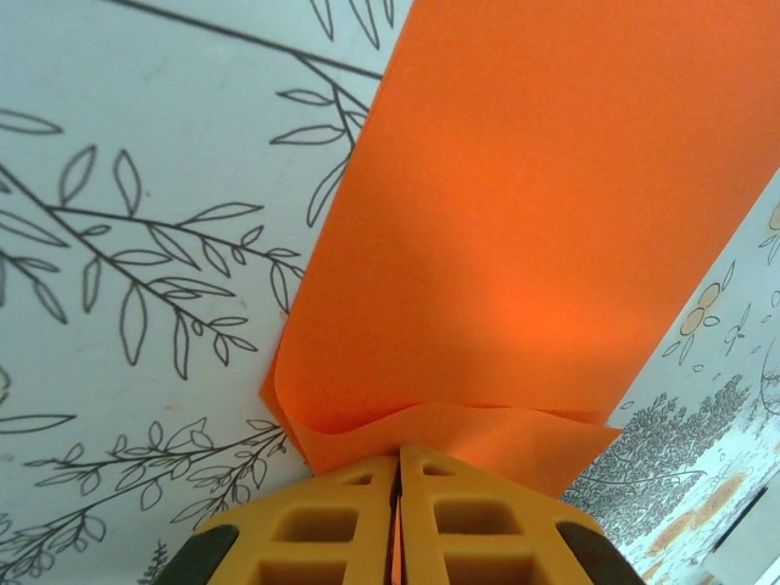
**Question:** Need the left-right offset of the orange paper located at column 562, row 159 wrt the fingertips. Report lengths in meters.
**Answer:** 0.026 meters right

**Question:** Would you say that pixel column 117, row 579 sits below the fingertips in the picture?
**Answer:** yes

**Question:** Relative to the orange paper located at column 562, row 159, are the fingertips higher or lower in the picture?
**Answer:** lower

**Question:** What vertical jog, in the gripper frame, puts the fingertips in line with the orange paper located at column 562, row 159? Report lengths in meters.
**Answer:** 0.058 meters up

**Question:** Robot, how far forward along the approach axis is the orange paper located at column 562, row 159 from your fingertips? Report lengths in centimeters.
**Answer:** approx. 0.8 centimeters

